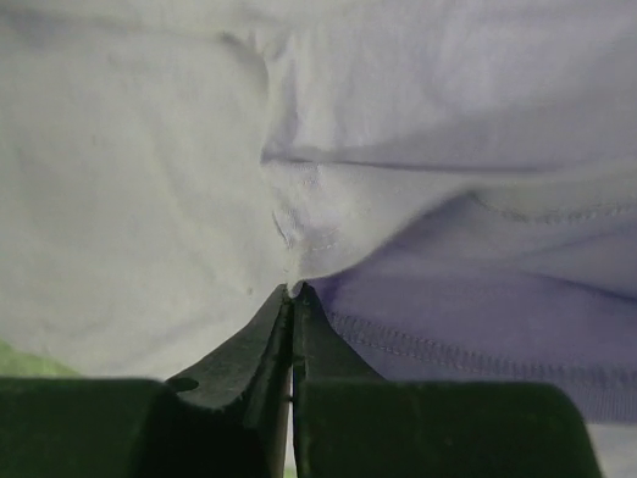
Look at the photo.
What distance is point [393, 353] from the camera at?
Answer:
18.6 centimetres.
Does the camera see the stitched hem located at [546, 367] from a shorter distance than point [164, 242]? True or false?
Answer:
True.
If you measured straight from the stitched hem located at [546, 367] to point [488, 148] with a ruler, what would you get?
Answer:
8.1 centimetres.
